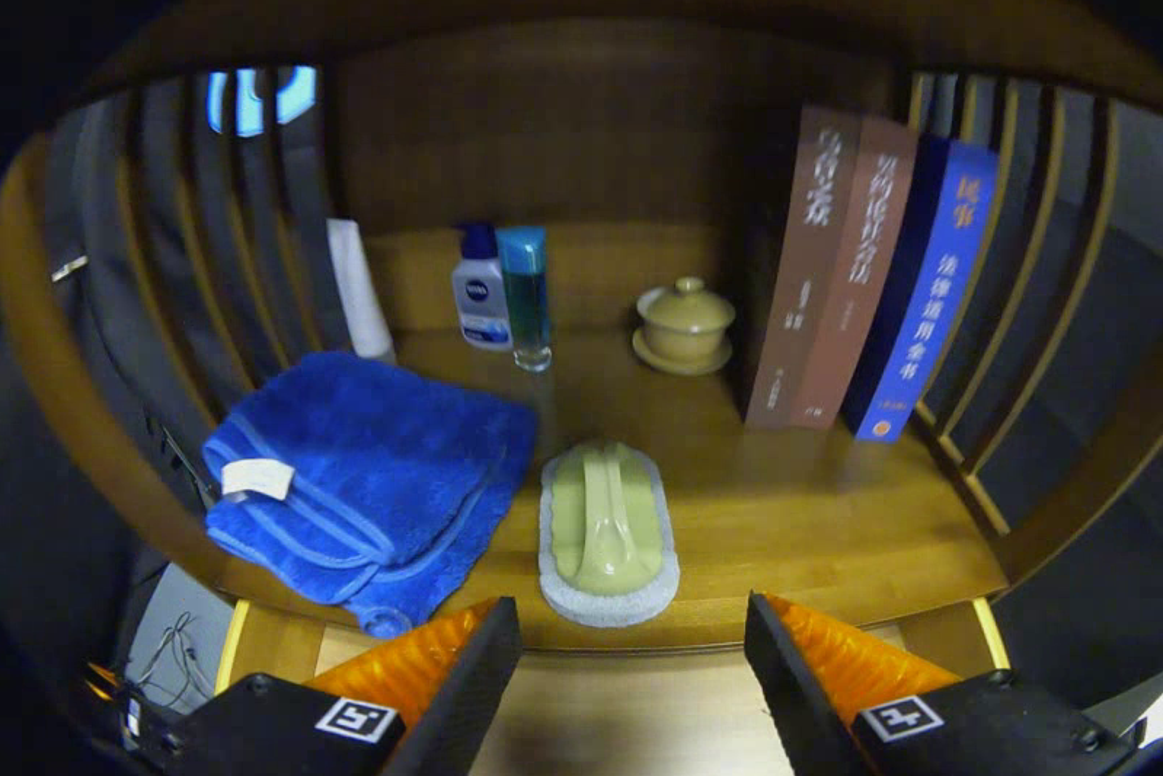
How much jaw opening does the green scrubbing brush at pixel (609, 535) require? Give it in inches. A rough figure will do. Just the number. Answer: 3
Measure the straight-line distance from the worktop at pixel (802, 517) to the folded blue towel at pixel (368, 485). Give it in inches. A rough figure will do. Just the number. Answer: 10
which is nearer, the green scrubbing brush at pixel (609, 535) or the worktop at pixel (802, 517) Answer: green scrubbing brush
the open drawer at pixel (628, 750) or the lidded cup at pixel (686, 325) nearer to camera Answer: open drawer
Compute the norm of the vector from the lidded cup at pixel (686, 325) to the open drawer at pixel (628, 750). Give it in inches. A rough figure will do. Just the number. Answer: 15
